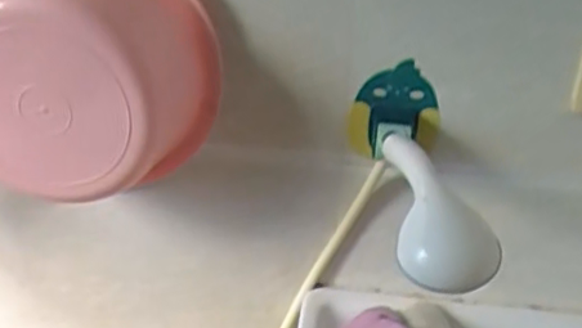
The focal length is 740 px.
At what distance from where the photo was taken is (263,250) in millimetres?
924

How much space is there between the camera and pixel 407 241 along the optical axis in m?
0.587

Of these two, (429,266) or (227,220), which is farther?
(227,220)

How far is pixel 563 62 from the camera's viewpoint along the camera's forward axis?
74.0 cm

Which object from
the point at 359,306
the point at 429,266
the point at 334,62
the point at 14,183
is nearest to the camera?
the point at 429,266

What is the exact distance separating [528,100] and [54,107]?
0.467 meters

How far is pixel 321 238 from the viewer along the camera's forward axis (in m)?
0.882

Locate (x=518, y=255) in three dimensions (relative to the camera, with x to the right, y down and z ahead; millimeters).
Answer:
(260, 105, 864)

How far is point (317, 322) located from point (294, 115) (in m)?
0.251

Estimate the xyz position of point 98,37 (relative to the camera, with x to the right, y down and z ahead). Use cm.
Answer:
(-16.1, -10.6, 60.8)

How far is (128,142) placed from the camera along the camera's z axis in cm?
69.7

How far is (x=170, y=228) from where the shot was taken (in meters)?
0.919

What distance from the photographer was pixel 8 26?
647 mm

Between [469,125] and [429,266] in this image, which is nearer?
[429,266]

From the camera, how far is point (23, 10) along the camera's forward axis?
0.634m

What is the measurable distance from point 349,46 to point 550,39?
19.9 centimetres

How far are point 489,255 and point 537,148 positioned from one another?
0.876ft

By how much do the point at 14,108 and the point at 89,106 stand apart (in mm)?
79

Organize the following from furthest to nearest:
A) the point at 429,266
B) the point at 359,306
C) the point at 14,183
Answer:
the point at 359,306 > the point at 14,183 > the point at 429,266

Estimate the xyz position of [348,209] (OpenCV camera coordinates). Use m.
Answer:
(0.065, 0.051, 0.850)

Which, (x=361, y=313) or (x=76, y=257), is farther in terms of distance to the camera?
(x=76, y=257)

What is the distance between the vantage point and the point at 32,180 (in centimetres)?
72.2

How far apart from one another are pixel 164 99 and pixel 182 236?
0.702 feet
